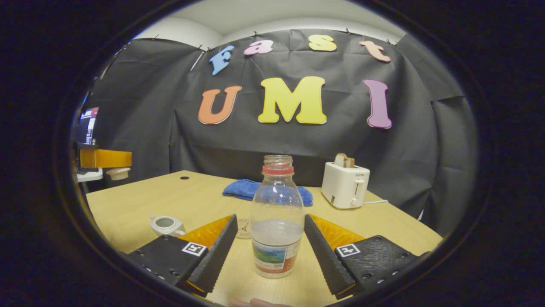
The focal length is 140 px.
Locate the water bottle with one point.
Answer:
(277,221)

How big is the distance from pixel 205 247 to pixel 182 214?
0.337m

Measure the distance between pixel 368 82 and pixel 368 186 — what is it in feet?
2.085

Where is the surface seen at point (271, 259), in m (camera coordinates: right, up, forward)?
(-0.002, -0.136, 0.116)

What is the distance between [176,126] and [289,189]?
1.195m

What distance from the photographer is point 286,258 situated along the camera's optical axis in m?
0.116

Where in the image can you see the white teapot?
(166,224)

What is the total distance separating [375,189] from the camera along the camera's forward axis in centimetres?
56.6

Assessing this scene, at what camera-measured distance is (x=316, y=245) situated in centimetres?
9.0

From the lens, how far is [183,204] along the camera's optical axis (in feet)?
1.153

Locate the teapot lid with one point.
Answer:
(118, 173)

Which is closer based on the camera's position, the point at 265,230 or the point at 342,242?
the point at 342,242

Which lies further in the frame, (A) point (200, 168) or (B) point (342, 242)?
(A) point (200, 168)

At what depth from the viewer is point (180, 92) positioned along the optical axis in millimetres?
937

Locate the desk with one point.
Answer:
[140,194]

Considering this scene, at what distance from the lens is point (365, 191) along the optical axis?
1.306 feet

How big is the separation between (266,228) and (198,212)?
304 millimetres

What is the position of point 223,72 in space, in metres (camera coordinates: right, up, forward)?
(-0.405, 0.781, 0.864)

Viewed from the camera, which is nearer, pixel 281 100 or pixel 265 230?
pixel 265 230

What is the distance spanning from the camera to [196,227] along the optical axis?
251 mm

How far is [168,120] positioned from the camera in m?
0.891
